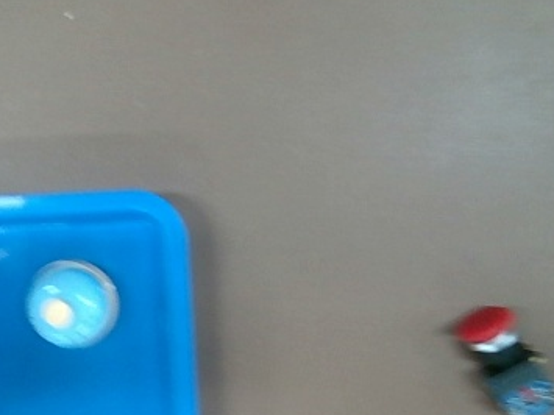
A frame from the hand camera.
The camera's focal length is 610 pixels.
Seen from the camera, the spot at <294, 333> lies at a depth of 17.7in.
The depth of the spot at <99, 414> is 17.7in.
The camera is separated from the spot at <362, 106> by 17.3in.
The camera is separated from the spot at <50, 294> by 15.9in.
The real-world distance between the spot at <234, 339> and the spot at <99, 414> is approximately 4.9in.
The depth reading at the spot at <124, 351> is 17.6in.
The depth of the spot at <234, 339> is 17.6in.
